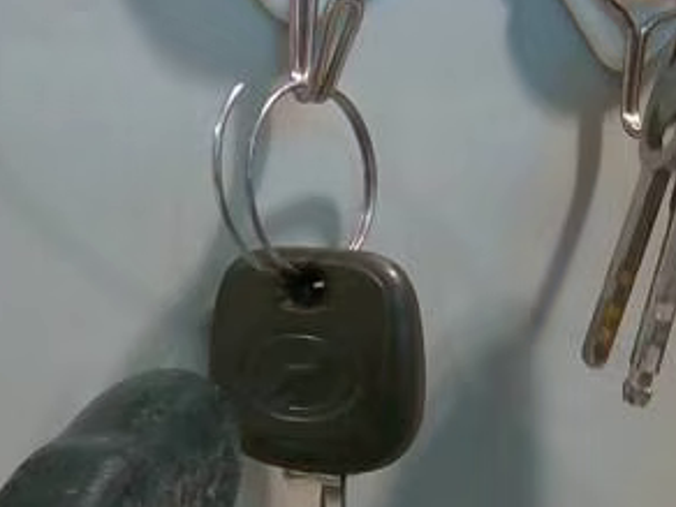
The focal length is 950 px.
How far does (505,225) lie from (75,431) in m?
0.096

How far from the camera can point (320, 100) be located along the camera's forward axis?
14.6 cm

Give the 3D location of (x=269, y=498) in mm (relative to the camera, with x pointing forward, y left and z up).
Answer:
(150, 11, -39)

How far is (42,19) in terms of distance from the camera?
135 mm

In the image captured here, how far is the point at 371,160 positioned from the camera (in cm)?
15.4

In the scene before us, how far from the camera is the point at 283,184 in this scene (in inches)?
5.90

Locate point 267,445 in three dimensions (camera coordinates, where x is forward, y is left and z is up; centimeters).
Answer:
(14.0, 1.0, -2.9)

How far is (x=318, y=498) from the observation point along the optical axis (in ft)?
0.475

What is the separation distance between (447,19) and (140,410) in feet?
0.310

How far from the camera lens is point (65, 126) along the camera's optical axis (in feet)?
0.446

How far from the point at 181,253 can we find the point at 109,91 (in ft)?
0.080

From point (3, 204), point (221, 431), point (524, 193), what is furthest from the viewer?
point (524, 193)

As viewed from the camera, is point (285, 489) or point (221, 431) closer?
point (221, 431)

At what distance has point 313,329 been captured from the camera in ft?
0.446

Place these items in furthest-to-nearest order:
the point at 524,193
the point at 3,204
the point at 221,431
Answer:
the point at 524,193
the point at 3,204
the point at 221,431

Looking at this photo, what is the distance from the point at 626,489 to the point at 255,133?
0.101m

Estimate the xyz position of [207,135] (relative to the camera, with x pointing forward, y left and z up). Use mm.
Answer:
(143, 19, 17)

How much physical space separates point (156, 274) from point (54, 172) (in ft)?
0.063

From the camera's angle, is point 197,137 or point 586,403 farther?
point 586,403

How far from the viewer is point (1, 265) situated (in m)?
0.133

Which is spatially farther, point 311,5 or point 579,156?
point 579,156

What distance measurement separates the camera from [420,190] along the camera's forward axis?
6.20 inches
